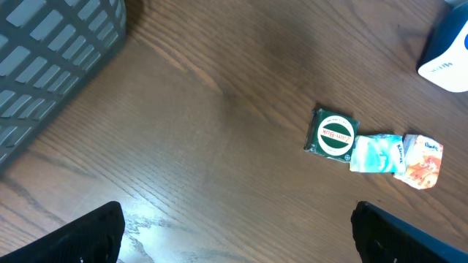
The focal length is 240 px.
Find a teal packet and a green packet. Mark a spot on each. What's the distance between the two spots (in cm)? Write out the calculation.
Teal packet: pixel (377, 157), depth ≈ 33.2 cm
Green packet: pixel (333, 128), depth ≈ 33.2 cm
Difference across the image ≈ 7.5 cm
Depth difference = 33.2 − 33.2 = 0.0 cm
Total distance = √(difference across the image² + depth difference²) = √(7.5² + 0.0²) = 7.5 cm
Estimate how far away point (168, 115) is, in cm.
32.8
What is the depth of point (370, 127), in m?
0.370
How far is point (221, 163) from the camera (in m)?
0.333
